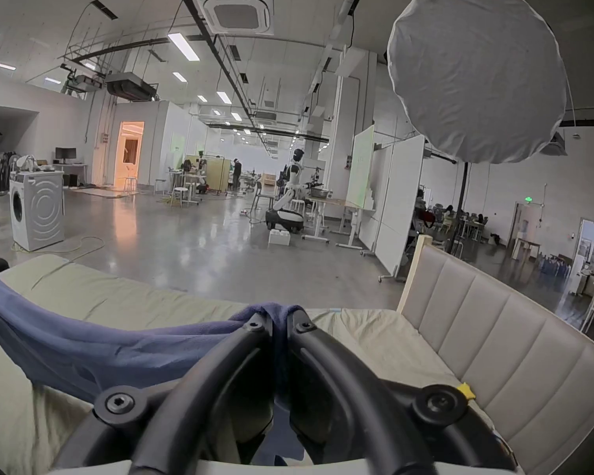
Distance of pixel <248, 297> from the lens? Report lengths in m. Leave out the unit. 1.85
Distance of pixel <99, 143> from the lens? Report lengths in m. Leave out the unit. 4.78
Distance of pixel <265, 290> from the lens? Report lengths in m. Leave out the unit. 2.00
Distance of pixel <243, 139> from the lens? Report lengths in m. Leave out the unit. 6.71
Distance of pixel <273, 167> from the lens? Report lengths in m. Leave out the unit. 7.05
